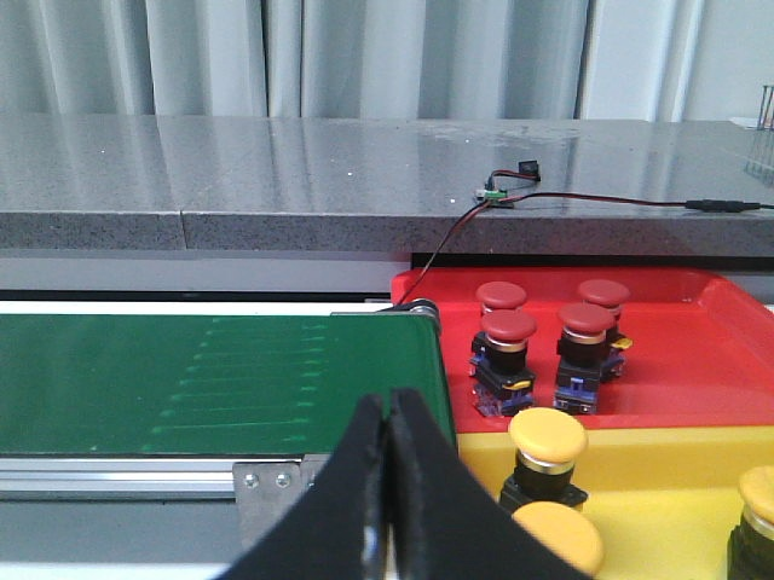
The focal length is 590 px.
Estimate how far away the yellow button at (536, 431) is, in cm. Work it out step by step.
Real span: about 3.6 cm
Opposite edges: (510, 422), (584, 447)
Span in the image = sqrt((584 - 510)^2 + (447 - 422)^2) = 78 px
Distance from the camera = focal length * real span / span in the image = 590 * 3.6 / 78 = 27.2 cm
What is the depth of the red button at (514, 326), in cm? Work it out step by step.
Real span: about 3.5 cm
Opposite edges: (483, 326), (536, 326)
Span in the image = 536 - 483 = 53 px
Distance from the camera = focal length * real span / span in the image = 590 * 3.5 / 53 = 39.0 cm
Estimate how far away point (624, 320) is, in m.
0.566
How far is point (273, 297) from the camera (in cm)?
62.3
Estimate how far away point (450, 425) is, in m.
0.316
